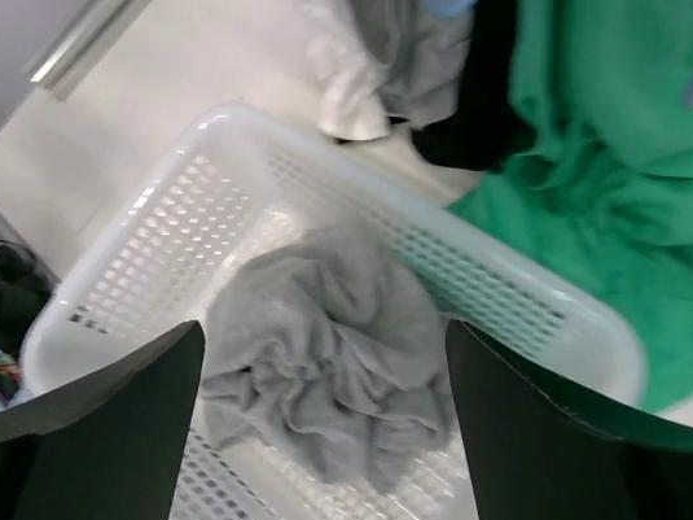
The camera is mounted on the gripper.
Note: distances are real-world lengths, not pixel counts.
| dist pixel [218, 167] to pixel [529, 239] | 24.5 cm |
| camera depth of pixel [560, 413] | 8.3 cm |
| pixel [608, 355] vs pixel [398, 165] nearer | pixel [608, 355] |
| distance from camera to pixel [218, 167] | 41.2 cm |
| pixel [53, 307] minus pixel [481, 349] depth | 24.5 cm |
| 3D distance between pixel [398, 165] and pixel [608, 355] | 24.6 cm |
